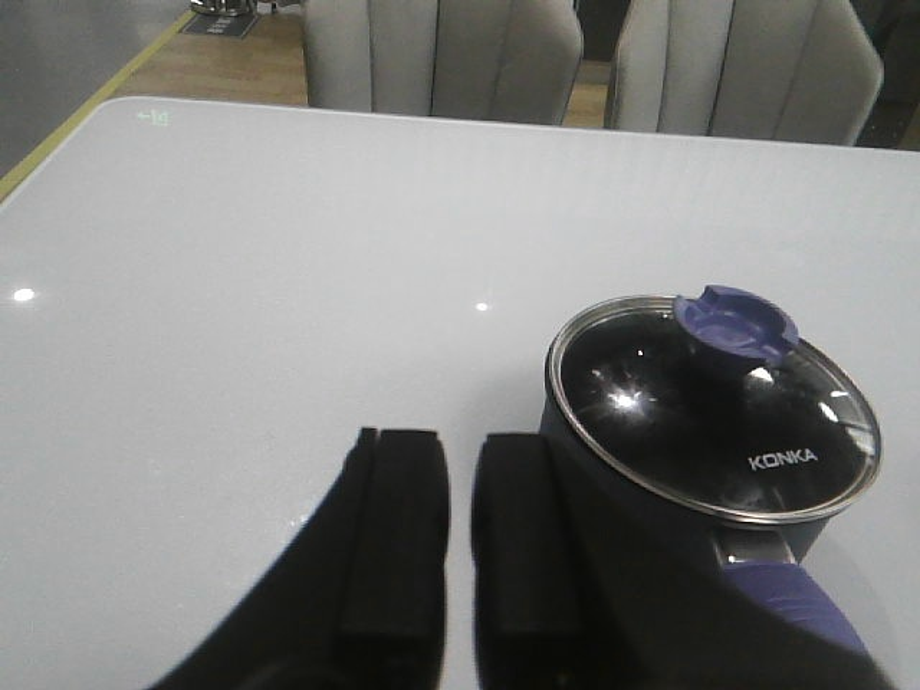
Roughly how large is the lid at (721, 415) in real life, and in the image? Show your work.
Real size: about 16.8 cm
Edge pixels: (608, 302), (823, 516)
Size in pixels = sqrt((823 - 608)^2 + (516 - 302)^2) = 303 px
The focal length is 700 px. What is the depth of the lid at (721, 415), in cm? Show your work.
Distance = focal length * real size / size in pixels = 700 * 16.8 / 303 = 38.8 cm
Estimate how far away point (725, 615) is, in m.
0.07
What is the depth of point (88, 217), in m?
0.62
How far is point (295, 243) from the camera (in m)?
0.62
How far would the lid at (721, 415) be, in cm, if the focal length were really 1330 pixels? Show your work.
Distance = focal length * real size / size in pixels = 1330 * 16.8 / 303 = 73.7 cm
